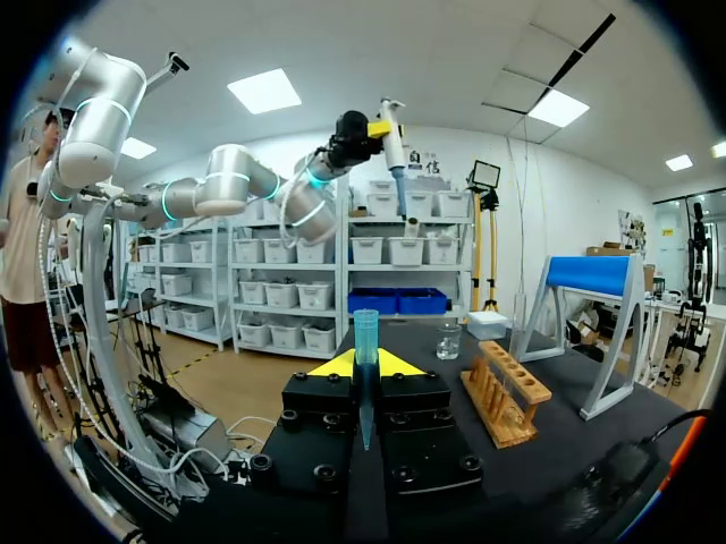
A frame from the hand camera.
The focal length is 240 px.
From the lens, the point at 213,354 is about 205 cm away.
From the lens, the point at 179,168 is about 277 cm away.
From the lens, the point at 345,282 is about 206 cm away.
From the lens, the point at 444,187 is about 248 cm away.
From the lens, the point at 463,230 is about 232 cm away.
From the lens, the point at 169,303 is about 258 cm away.
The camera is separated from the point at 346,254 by 206 cm.
